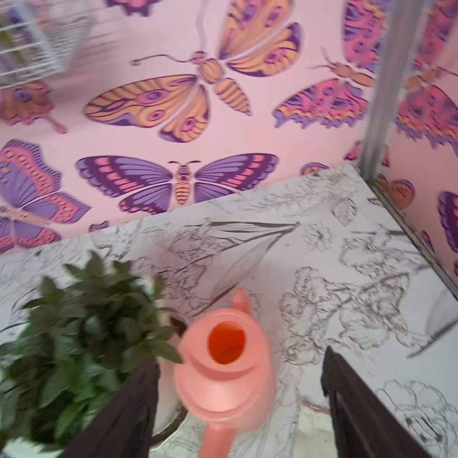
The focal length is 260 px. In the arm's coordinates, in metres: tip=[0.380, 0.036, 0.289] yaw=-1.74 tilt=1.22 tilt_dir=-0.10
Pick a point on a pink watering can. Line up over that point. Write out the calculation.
Pink watering can: at (226, 380)
Where the gripper would land: (282, 443)
Gap right in the picture ≈ -0.040 m
Gap up in the picture ≈ 0.034 m
Picture right, in the arm's axes = (cos(yaw), sin(yaw)) = (cos(-1.74), sin(-1.74)) = (-0.168, -0.986)
Picture up, in the arm's axes = (-sin(yaw), cos(yaw)) = (0.986, -0.168)
Move = gap right · picture right + gap up · picture up = -0.040 · (-0.168, -0.986) + 0.034 · (0.986, -0.168) = (0.040, 0.034) m
New position = tip + move = (0.380, 0.036) + (0.040, 0.034) = (0.420, 0.070) m
Distance to move = √(0.040² + 0.034²) = 0.052 m
Lined up already (within 0.02 m)? 0.052 ≥ 0.02, so no
